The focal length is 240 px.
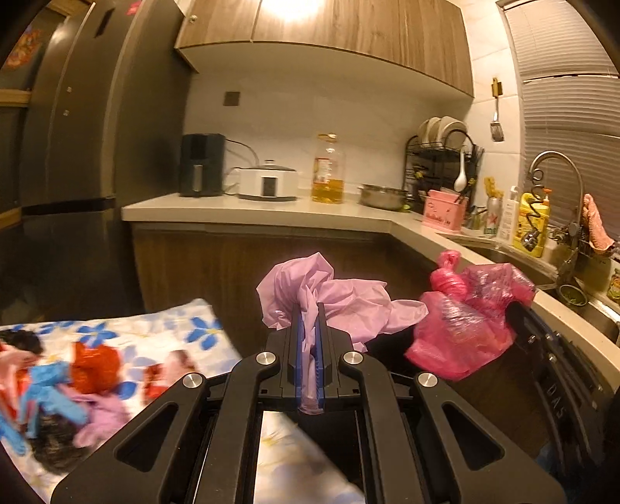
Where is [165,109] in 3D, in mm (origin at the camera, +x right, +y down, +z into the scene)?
(-664, -665, 813)

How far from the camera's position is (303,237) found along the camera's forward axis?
796mm

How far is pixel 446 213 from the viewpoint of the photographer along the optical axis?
0.723 m

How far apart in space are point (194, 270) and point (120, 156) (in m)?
0.507

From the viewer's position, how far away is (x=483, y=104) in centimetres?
79.3

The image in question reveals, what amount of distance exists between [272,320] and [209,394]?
6.5cm

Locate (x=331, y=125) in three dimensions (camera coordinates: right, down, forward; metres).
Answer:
(0.123, -0.704, 1.180)

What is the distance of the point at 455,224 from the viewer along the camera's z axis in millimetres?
711

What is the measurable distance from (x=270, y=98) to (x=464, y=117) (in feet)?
3.570

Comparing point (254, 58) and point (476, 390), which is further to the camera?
point (254, 58)

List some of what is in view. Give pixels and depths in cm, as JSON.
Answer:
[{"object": "flowered table", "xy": [185, 322], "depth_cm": 41.2}, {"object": "lilac bag", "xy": [310, 295], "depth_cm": 12.8}]

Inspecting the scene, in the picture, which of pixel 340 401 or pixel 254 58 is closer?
pixel 340 401

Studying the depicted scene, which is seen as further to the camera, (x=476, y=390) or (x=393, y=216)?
(x=393, y=216)

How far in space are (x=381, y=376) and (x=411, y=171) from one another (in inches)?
56.92

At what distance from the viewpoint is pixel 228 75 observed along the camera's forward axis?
100.5 cm

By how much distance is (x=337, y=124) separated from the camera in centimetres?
118.2

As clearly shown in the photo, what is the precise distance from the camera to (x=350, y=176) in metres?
1.282

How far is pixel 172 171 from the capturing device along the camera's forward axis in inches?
41.24
